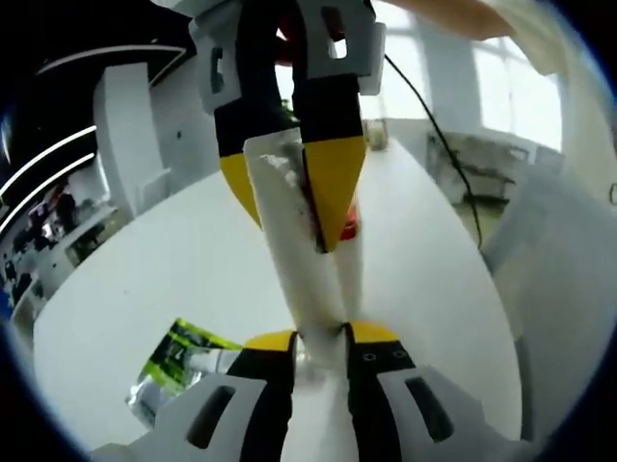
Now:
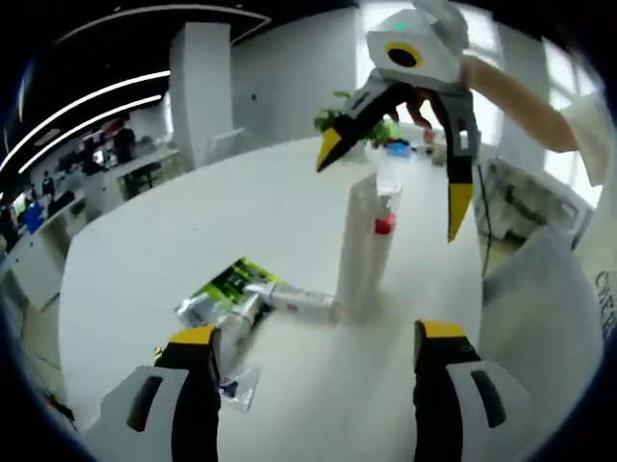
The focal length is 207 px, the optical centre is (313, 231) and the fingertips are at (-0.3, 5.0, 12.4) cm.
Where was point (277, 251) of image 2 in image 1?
[216, 301]
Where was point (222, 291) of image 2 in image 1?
[164, 370]
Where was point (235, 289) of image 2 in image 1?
[177, 364]
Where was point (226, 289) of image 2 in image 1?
[167, 366]
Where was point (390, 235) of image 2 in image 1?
[358, 237]
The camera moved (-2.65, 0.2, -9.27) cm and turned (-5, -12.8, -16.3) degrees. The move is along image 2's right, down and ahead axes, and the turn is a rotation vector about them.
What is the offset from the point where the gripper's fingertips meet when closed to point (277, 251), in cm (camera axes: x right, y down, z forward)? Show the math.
Same point in image 1: (216, 301)
Lens distortion: too large to triangulate
Depth by eye ≈ 37.9 cm
Right of the camera ≈ -6.8 cm
Down from the camera ≈ 3.8 cm
Offset = (right, down, depth) − fingertips = (-6.8, 3.8, 37.9) − (-0.3, 5.0, 12.4) = (-6.5, -1.2, 25.5) cm
Between the fingers? no
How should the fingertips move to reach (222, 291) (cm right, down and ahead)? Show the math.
Same point in image 1: (164, 370)
Lens distortion: too large to triangulate
Depth by eye ≈ 28.8 cm
Right of the camera ≈ -14.1 cm
Down from the camera ≈ 9.3 cm
Offset = (right, down, depth) − fingertips = (-14.1, 9.3, 28.8) − (-0.3, 5.0, 12.4) = (-13.8, 4.3, 16.4) cm
Between the fingers? no
